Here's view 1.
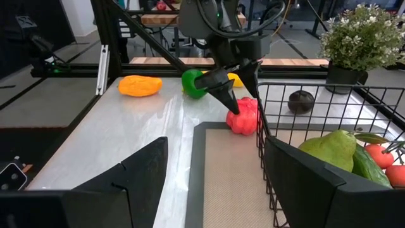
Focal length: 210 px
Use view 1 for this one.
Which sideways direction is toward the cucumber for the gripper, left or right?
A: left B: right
B
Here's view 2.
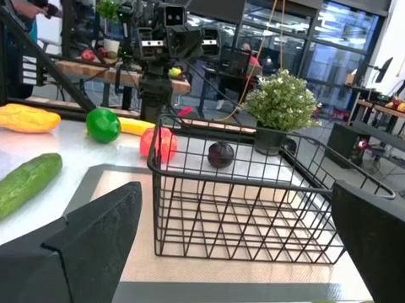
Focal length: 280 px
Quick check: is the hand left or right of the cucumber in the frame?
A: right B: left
A
